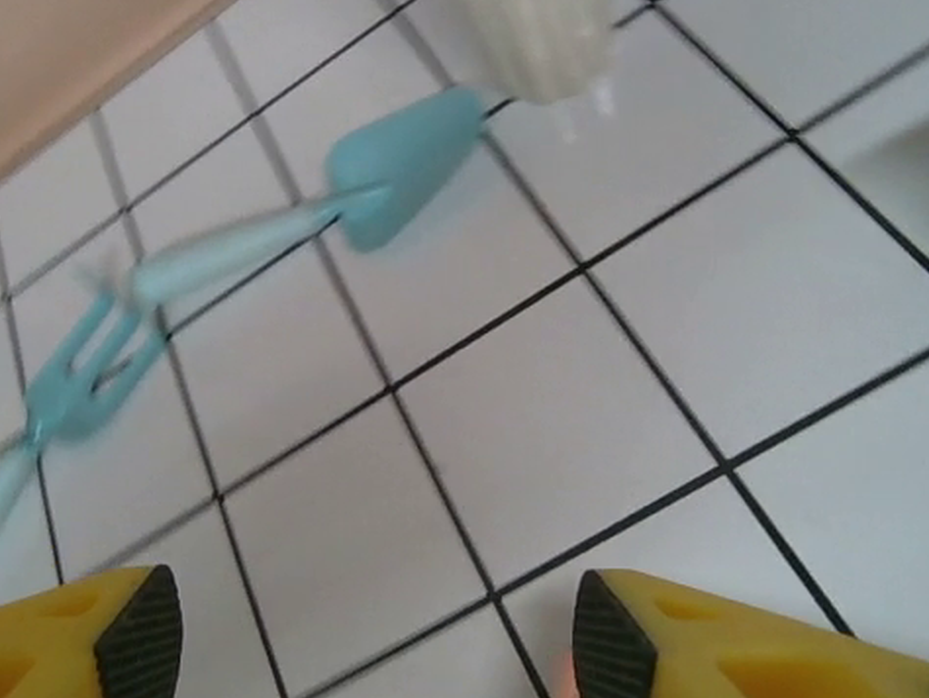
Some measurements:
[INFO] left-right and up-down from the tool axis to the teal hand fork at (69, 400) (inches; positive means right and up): -6.5, -6.2
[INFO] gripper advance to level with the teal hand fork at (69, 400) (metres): 0.293
